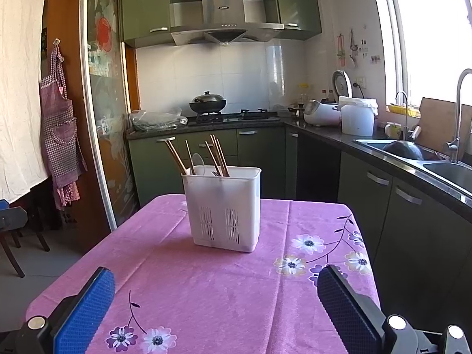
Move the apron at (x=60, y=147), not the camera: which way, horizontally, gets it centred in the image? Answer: right
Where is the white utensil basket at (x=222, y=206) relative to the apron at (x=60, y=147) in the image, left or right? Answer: right
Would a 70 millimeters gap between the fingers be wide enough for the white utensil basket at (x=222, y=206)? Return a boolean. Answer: False
